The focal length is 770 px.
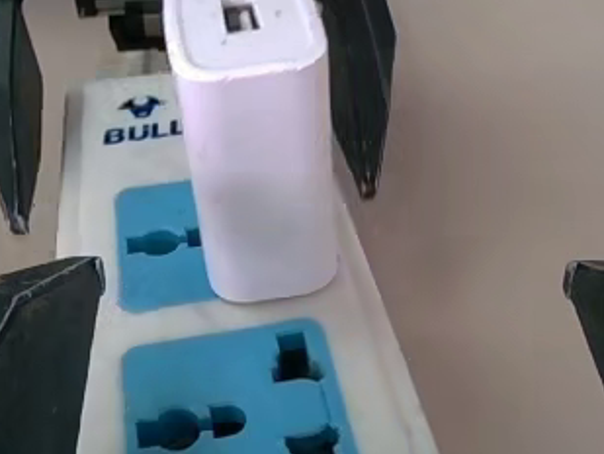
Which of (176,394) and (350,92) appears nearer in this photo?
(176,394)

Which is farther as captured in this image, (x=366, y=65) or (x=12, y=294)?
(x=366, y=65)

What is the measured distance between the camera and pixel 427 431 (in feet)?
0.39

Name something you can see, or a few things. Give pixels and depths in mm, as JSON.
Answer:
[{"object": "white charger", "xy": [249, 126], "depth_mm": 117}]

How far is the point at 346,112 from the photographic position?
174mm

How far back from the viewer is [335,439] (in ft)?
0.39

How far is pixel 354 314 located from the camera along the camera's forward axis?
133 millimetres

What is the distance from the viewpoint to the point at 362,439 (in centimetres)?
11.7

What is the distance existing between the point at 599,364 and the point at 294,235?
0.05 meters

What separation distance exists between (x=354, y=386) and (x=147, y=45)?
12.7cm

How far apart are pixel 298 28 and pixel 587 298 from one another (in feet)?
0.19

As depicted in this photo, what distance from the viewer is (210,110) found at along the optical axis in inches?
4.52

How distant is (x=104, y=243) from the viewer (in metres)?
0.15

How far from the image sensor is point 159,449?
4.55 inches

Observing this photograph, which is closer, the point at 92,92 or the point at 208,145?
the point at 208,145

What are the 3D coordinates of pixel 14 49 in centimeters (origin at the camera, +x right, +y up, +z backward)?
(-6.4, 4.0, -16.8)

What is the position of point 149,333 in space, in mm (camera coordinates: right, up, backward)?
(-26, -18, -130)
